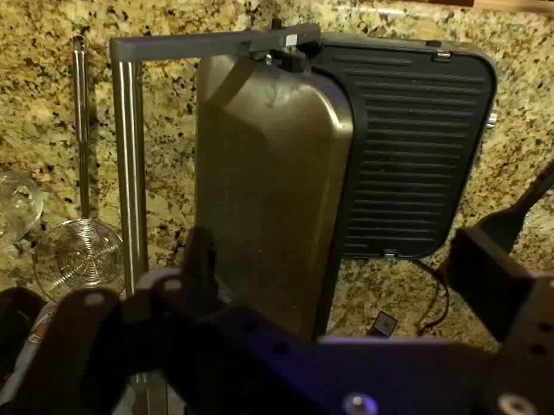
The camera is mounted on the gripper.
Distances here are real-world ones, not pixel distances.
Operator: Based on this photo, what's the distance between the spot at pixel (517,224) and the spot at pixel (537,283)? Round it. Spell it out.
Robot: twenty-nine inches
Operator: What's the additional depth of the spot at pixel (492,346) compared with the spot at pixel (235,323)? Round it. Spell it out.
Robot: thirty-two inches
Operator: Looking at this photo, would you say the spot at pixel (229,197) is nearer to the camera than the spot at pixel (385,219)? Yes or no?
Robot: yes
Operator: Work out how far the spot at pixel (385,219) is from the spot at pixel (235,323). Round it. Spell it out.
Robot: twenty-two inches
